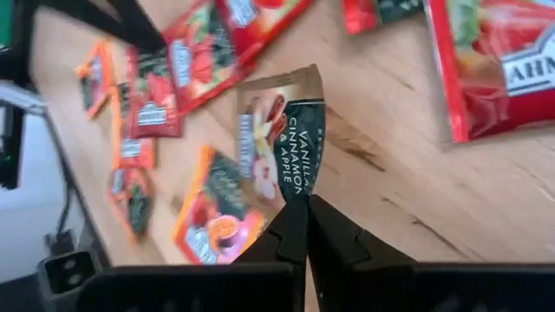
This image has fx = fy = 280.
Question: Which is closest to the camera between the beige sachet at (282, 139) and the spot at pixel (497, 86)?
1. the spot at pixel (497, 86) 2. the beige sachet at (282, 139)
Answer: 1

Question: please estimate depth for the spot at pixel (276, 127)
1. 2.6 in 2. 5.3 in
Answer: 2

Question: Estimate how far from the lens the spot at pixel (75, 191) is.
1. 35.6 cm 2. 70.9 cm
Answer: 1

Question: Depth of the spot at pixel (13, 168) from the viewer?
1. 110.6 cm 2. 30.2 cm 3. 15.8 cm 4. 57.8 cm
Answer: 4

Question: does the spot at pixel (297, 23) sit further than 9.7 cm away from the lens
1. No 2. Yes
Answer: 2

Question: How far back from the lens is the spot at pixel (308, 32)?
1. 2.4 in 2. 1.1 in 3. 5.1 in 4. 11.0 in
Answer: 3

